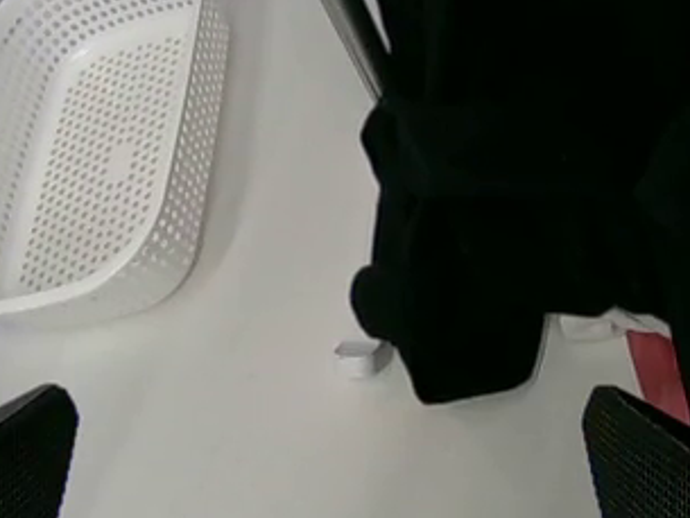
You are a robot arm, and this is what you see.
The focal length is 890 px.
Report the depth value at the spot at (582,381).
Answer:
~51.9 centimetres.
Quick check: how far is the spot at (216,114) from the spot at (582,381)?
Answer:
~37.6 centimetres.
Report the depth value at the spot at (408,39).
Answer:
~53.0 centimetres.
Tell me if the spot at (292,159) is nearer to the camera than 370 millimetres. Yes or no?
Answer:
No.
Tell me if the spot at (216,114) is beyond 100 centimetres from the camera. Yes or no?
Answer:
No.
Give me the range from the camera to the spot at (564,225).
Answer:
~46.1 centimetres.
